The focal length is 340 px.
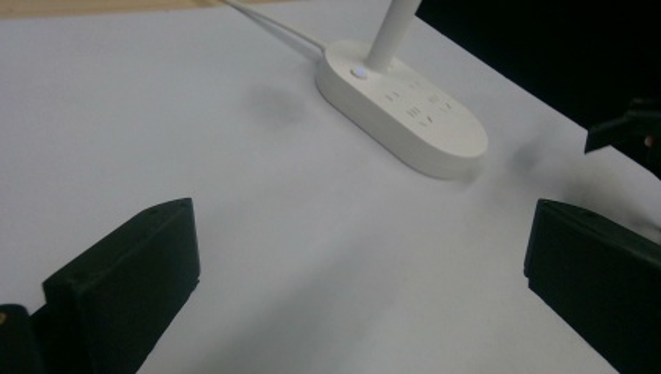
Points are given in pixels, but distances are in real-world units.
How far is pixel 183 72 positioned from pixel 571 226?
289 mm

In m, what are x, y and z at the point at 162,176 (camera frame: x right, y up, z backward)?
(-0.104, 0.007, -0.210)

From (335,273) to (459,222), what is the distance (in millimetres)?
122

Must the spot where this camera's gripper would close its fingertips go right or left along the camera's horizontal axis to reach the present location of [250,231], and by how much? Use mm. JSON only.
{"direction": "left", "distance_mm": 58}

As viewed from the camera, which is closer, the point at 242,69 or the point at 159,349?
the point at 159,349

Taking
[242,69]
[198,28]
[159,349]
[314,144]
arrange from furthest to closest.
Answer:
[198,28], [242,69], [314,144], [159,349]

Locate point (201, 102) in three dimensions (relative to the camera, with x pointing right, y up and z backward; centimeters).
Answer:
(-10.1, 6.7, -26.4)

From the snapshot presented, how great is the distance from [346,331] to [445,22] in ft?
2.062

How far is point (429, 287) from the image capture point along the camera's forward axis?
0.728 ft

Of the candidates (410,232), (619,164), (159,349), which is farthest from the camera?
(619,164)

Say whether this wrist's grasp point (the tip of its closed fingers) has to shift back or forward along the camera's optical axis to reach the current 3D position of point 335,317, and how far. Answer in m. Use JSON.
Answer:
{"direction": "forward", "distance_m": 0.075}

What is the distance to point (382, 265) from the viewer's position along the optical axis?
0.221 meters

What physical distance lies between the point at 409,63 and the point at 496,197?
0.216 meters

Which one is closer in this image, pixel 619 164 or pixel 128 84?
pixel 128 84

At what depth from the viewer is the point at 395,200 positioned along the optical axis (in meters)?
0.264

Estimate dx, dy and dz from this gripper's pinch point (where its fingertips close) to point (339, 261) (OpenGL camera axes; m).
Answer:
(-0.004, -0.039, -0.099)

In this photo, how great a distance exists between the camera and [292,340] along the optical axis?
17.4 centimetres

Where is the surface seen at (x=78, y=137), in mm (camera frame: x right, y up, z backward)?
(-156, 31, -208)

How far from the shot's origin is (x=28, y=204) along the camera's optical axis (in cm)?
17.4

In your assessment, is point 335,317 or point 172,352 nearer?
point 172,352

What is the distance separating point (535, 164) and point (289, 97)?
0.277m

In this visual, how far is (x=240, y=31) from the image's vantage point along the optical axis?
13.69 inches

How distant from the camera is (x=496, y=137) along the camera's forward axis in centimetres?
38.1

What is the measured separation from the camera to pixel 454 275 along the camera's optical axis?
23.5cm

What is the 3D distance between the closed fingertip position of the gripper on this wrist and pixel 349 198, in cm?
13.6

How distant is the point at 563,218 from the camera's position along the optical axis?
0.077m

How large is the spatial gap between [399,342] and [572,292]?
0.440 ft
